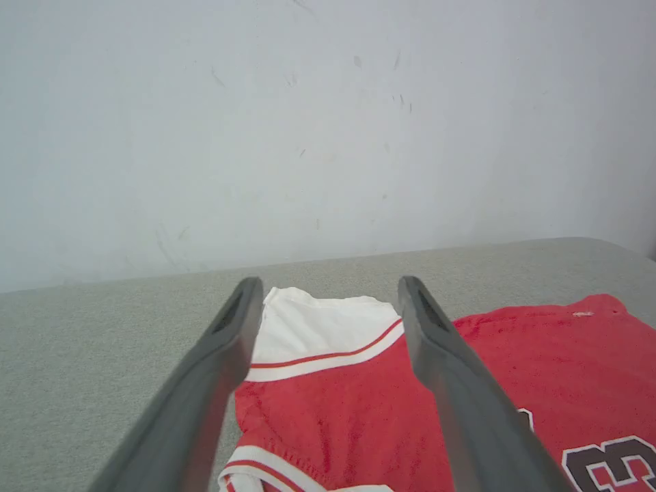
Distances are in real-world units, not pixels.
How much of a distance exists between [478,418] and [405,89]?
0.558 metres

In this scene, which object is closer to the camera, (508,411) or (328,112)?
(508,411)

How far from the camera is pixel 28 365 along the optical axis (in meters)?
0.289

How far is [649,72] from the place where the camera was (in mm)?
611

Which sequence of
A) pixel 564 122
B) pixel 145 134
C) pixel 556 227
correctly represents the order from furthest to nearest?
pixel 556 227, pixel 564 122, pixel 145 134

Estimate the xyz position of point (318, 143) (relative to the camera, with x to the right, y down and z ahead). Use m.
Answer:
(-0.015, -0.163, 0.543)

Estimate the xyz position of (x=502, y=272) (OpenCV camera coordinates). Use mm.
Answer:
(240, 37, 446)

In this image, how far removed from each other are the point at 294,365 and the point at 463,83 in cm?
52.3

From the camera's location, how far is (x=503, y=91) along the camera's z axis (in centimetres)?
57.0

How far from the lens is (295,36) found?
18.39 inches

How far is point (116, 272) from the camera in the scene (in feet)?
1.873

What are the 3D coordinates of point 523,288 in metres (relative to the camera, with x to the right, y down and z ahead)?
(0.250, 0.054, 0.410)

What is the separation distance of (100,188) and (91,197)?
0.021m

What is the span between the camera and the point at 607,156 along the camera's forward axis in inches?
27.06

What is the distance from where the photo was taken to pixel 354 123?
1.775 ft

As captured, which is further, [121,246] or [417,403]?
[121,246]

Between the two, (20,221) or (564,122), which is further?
(564,122)

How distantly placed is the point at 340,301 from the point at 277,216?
265mm

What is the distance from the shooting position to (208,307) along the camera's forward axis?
1.186 ft

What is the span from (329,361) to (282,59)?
0.415m

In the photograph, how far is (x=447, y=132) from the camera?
1.911ft

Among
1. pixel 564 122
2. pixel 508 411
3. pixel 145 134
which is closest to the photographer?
pixel 508 411

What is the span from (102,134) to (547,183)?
31.69 inches
